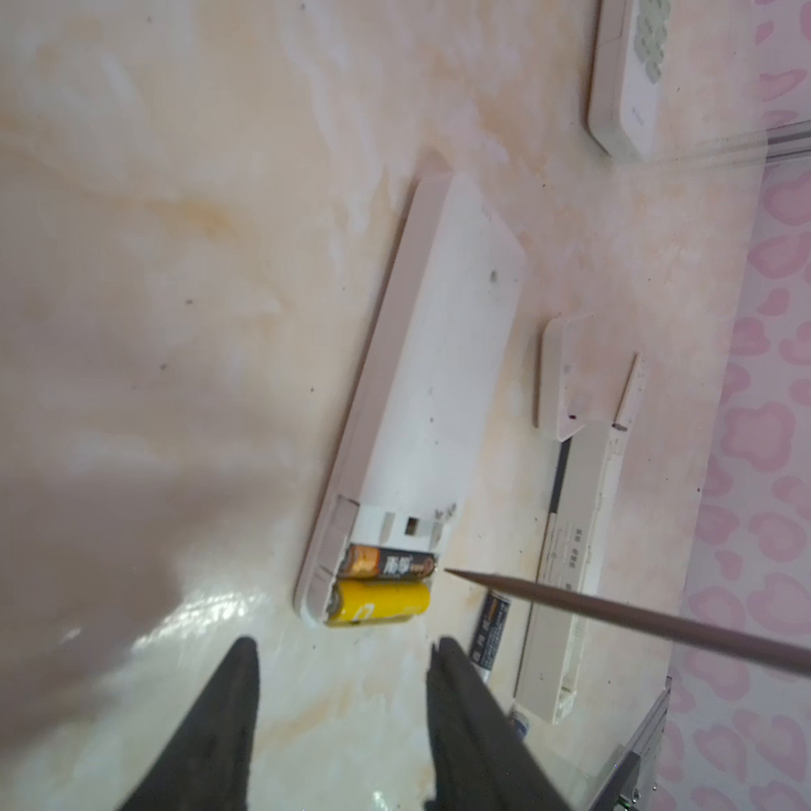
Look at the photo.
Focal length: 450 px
**Question:** Suppose the photo is turned upside down. Does the remote at <427, 367> end up nearer the top than the yellow battery at <382, 601>?
**Answer:** no

**Question:** If you scatter-plot the objects' pixel coordinates on matplotlib's default y-up axes without inverting them, which of the remote at <427, 367> or the yellow battery at <382, 601> is plotted higher?
**Answer:** the yellow battery

